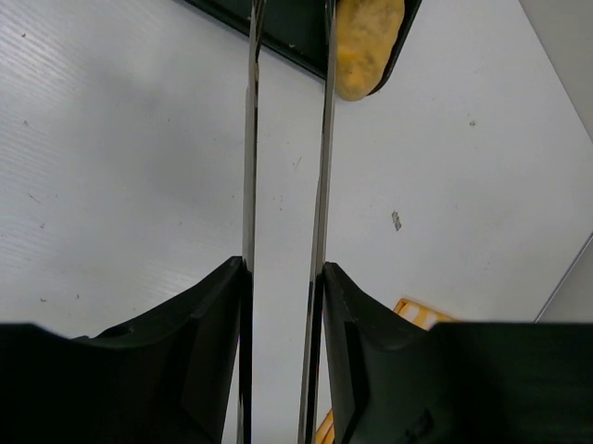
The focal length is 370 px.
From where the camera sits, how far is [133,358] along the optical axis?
0.050 m

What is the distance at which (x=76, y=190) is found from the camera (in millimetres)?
293

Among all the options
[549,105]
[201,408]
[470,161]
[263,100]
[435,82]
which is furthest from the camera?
[549,105]

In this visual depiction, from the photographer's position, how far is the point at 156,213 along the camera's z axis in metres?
0.329

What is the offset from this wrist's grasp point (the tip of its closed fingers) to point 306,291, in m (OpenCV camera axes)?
(0.018, 0.065, 0.301)

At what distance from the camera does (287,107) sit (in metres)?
0.352

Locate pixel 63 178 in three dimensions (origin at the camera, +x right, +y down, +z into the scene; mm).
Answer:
(-185, -37, 286)

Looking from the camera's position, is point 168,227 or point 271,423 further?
point 271,423

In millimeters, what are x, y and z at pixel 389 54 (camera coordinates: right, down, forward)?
(85, -156, 329)

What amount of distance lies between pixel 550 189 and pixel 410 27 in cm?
45.0

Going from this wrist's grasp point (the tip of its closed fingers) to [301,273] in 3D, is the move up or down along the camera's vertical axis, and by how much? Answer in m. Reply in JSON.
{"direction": "down", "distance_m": 0.040}

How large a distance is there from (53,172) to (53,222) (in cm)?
4.2

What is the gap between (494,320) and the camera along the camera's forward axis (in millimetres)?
708

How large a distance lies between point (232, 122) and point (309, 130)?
8.3cm

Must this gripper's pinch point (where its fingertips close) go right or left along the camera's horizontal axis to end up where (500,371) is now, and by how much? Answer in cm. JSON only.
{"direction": "right", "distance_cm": 2.4}

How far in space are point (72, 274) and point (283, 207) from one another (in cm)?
20.5

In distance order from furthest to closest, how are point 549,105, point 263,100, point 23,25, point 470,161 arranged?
point 549,105 → point 470,161 → point 263,100 → point 23,25

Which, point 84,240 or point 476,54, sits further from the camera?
point 476,54

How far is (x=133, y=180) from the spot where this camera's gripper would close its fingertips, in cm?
21.7

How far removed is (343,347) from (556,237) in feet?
2.621

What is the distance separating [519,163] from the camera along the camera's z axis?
0.560 meters

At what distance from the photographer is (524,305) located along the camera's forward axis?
74.9cm

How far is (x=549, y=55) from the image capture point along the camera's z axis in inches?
19.60

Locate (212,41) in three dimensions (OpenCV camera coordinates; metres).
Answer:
(-0.070, -0.153, 0.301)

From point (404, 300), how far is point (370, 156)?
238mm

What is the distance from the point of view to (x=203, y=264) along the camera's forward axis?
370mm

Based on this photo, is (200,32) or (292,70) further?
(292,70)
